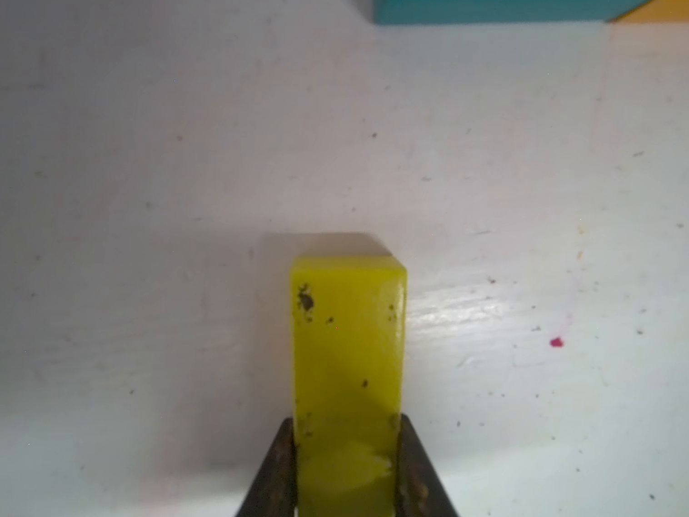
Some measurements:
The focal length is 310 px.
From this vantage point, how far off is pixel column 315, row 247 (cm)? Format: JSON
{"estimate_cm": 8.2}

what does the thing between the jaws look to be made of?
It looks like painted wood, though it could be plastic.

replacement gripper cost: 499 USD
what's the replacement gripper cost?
The replacement gripper costs 499 USD.

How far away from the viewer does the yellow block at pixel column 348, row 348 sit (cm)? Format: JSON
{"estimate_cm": 7.3}

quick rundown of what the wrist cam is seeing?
A yellow block with dark marks on it sits at the gripper, over a pale, speckled surface. Part of a teal object and a bit of something orange show at the top edge.

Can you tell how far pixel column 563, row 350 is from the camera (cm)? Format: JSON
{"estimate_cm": 9.5}

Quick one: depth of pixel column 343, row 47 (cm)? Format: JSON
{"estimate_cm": 7.2}

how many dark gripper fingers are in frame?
Two.

